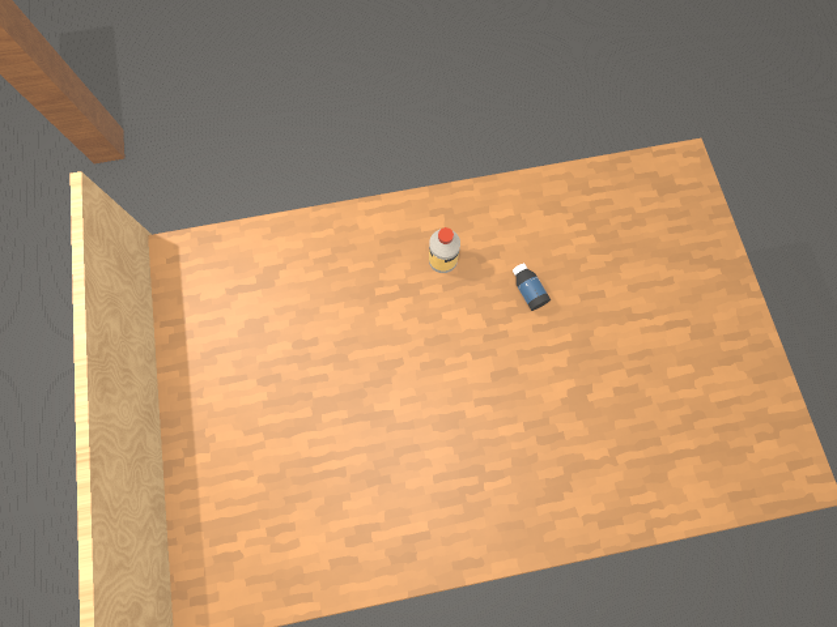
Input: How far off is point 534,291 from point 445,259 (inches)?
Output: 8 inches
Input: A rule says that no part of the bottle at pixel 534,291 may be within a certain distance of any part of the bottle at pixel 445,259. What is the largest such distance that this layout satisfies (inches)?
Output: 5 inches
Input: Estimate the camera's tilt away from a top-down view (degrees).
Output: 16 degrees
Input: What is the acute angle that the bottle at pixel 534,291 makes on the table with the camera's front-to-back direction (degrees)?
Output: 27 degrees
